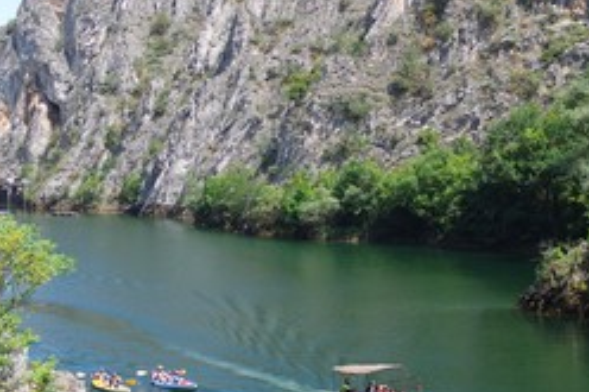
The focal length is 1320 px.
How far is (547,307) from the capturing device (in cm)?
7695

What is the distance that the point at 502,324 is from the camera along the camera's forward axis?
73608mm

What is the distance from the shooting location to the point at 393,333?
7042 cm

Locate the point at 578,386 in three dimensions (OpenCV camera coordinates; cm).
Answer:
(1212, 812, 5598)

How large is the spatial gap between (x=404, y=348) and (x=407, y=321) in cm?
876

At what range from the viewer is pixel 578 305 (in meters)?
74.9

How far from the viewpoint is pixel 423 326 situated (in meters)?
72.8

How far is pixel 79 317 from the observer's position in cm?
7691

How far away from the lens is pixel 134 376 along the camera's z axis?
195 feet

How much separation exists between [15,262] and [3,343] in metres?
3.60

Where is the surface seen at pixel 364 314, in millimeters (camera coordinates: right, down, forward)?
(4124, 6955, 77580)

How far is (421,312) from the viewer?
7865cm

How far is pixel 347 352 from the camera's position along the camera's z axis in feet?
211

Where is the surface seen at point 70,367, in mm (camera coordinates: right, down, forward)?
(-10167, 7774, 61240)

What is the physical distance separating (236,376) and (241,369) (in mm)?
1596
